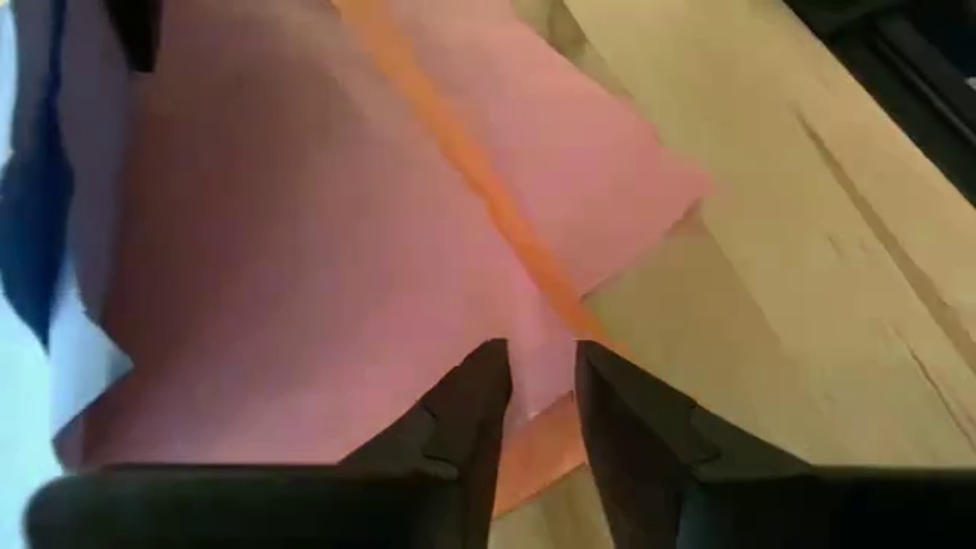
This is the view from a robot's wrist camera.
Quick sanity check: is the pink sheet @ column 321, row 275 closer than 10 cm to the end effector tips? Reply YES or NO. YES.
